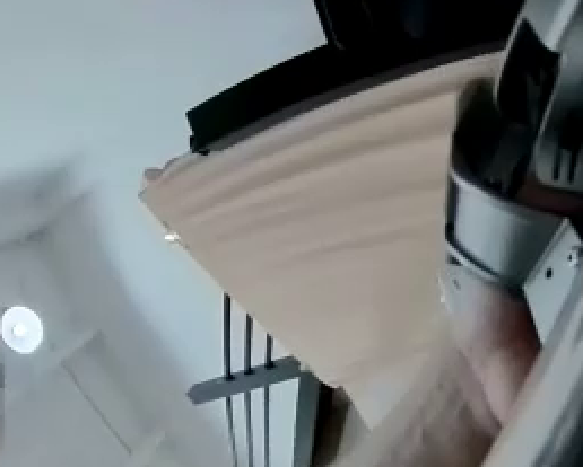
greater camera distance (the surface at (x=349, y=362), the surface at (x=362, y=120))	surface at (x=349, y=362)
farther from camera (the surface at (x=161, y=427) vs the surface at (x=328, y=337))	surface at (x=161, y=427)
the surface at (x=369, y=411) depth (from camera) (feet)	8.8
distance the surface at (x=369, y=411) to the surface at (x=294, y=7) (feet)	11.8
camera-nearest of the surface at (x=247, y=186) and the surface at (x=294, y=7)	surface at (x=247, y=186)
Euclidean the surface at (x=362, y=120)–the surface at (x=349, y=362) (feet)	5.3
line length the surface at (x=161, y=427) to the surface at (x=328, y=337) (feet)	14.7
